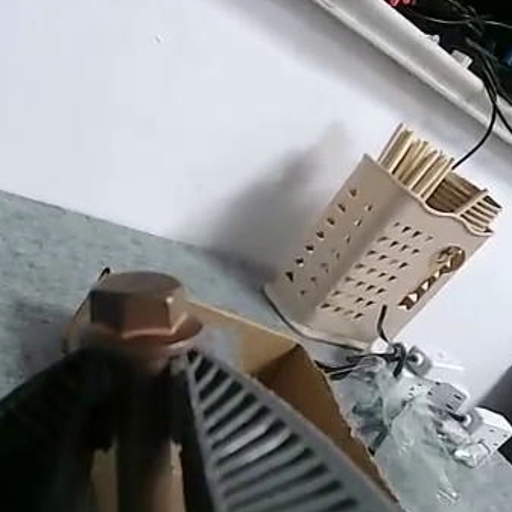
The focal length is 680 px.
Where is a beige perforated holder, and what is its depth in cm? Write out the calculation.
Position in the image: (379, 249)
Edge pixels: (320, 338), (423, 201)
Size in the image = √((423 − 320)² + (338 − 201)²) = 171 px
Actual size ≈ 15.9 cm
Depth = focal length × actual size ÷ size in the image = 680 × 15.9 ÷ 171 = 63.2 cm
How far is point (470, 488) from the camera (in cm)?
53.0
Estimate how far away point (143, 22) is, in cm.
49.5
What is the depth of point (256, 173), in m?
0.642
